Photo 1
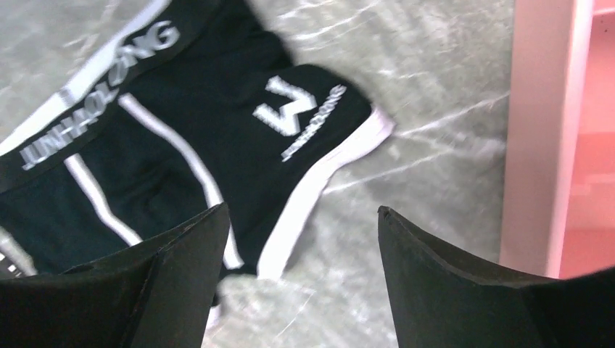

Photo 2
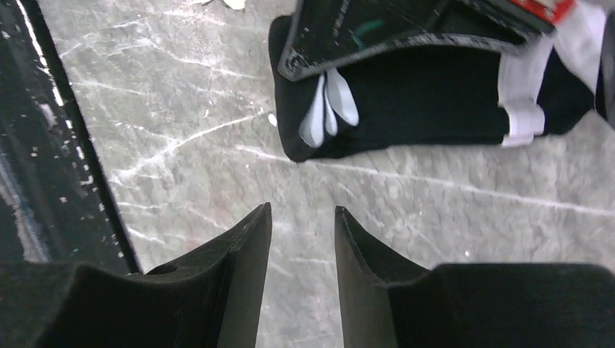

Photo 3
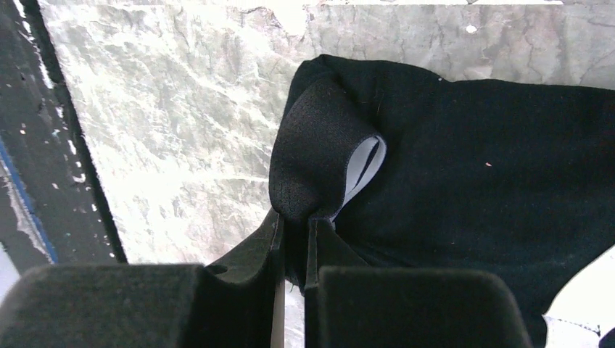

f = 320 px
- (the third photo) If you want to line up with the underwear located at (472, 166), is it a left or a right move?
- Right.
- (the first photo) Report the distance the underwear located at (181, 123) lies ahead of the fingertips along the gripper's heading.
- I'd say 8.5 centimeters.
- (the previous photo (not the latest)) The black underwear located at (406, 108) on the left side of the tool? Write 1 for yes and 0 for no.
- 0
